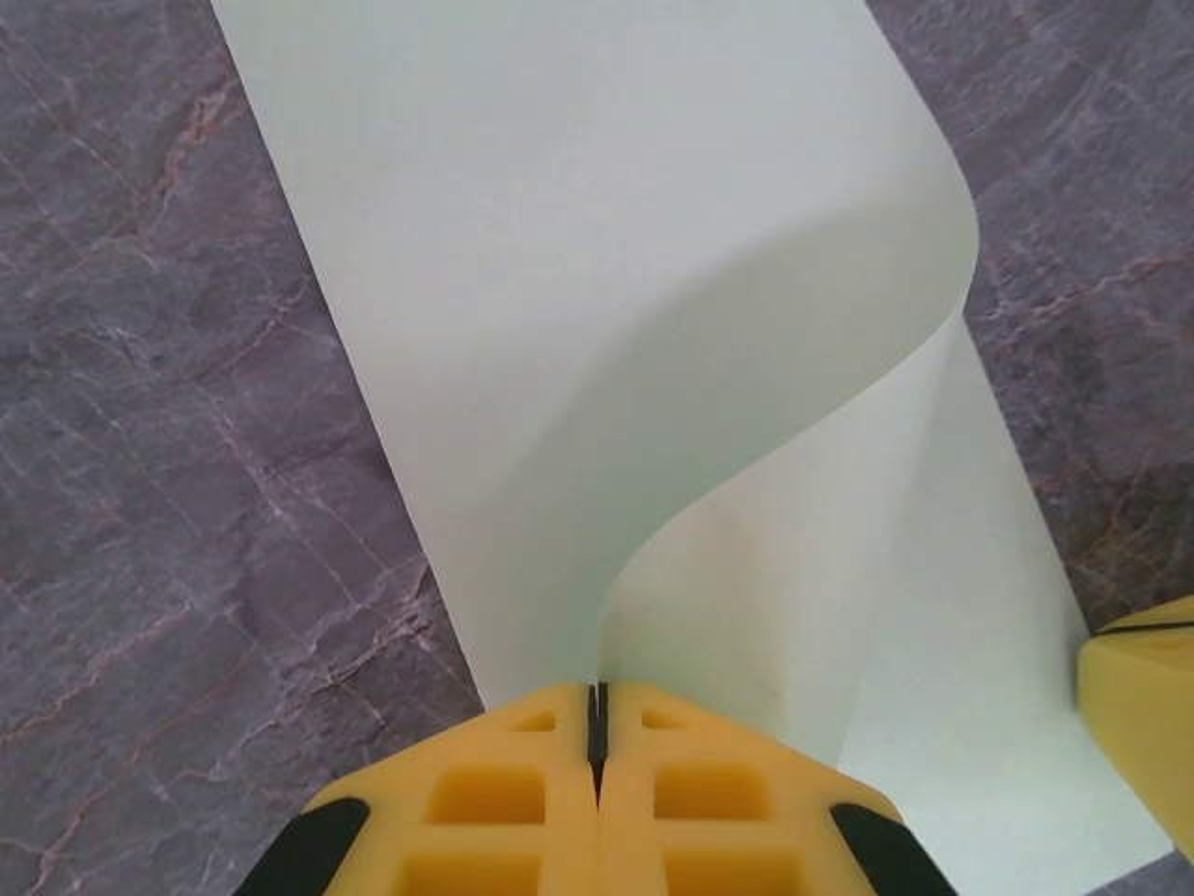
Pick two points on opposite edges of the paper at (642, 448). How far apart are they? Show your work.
Physical size ≈ 9.3 cm
Endpoints: (421, 534), (961, 326)
Apparent size = √((961 − 421)² + (534 − 326)²) = 579 px
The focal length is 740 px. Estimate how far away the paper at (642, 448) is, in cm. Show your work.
Distance = focal length × physical size ÷ apparent size = 740 × 9.3 ÷ 579 = 11.9 cm
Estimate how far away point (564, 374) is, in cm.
11.3
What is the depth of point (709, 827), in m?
0.059
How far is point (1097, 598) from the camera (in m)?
0.121
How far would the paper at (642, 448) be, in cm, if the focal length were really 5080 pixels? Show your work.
Distance = focal length × physical size ÷ apparent size = 5080 × 9.3 ÷ 579 = 81.6 cm
